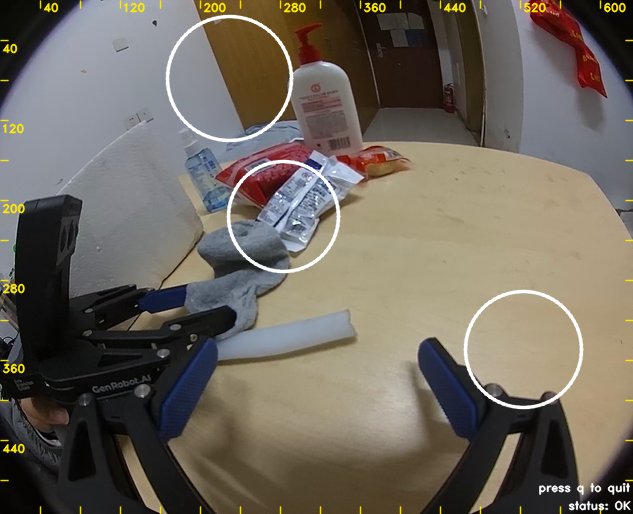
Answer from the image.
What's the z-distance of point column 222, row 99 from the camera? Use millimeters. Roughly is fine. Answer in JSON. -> {"estimate_mm": 1287}
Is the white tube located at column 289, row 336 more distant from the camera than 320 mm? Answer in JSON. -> {"estimate": false}
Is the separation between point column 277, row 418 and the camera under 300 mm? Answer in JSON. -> {"estimate": true}
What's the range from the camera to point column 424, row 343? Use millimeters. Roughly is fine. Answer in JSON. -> {"estimate_mm": 103}
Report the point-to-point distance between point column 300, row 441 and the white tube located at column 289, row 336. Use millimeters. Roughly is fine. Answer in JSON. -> {"estimate_mm": 66}
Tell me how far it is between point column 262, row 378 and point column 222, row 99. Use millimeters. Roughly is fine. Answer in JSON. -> {"estimate_mm": 1802}
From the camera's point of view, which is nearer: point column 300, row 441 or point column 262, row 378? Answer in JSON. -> {"estimate": "point column 300, row 441"}
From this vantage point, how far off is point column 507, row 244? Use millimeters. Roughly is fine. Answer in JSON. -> {"estimate_mm": 157}
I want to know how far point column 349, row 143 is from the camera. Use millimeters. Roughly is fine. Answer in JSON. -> {"estimate_mm": 287}
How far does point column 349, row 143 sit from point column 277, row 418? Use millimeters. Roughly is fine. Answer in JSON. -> {"estimate_mm": 309}
